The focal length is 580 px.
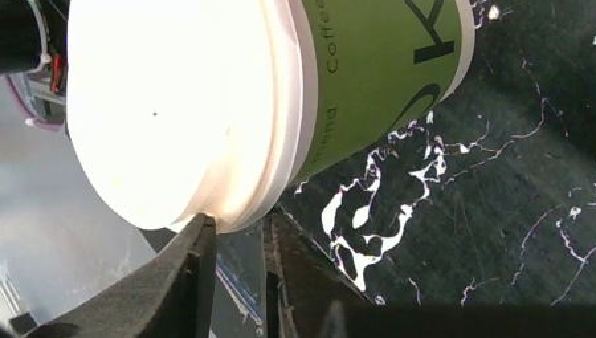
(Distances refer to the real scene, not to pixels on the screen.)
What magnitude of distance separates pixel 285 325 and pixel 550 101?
0.151m

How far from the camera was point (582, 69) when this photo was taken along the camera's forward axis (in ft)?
0.610

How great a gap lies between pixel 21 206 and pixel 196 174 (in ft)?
1.974

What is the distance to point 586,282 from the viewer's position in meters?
0.204

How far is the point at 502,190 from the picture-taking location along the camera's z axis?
0.711ft

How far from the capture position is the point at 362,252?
0.277 m

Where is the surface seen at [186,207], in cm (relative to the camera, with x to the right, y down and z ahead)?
(-2.8, 1.0, 14.3)

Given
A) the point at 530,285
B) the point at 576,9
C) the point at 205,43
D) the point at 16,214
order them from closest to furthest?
the point at 205,43
the point at 576,9
the point at 530,285
the point at 16,214

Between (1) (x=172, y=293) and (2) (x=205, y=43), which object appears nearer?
(1) (x=172, y=293)

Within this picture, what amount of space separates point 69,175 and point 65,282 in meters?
0.153

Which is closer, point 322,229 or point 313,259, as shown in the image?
point 313,259

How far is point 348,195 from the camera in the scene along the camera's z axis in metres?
0.273

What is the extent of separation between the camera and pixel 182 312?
10.2 centimetres

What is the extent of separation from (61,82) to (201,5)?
38.7 centimetres

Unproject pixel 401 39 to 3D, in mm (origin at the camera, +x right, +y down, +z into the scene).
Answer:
(30, -38, 168)

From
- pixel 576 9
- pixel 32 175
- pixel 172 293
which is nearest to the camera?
pixel 172 293

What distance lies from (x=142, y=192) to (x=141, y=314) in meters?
0.079

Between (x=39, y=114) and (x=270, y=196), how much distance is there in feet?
1.514

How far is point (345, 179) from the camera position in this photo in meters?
0.272

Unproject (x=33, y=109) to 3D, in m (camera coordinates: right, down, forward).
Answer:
(-0.258, -0.058, 0.543)

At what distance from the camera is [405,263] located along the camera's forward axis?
26.0 centimetres

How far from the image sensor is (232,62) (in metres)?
0.129

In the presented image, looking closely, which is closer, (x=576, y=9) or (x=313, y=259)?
(x=313, y=259)
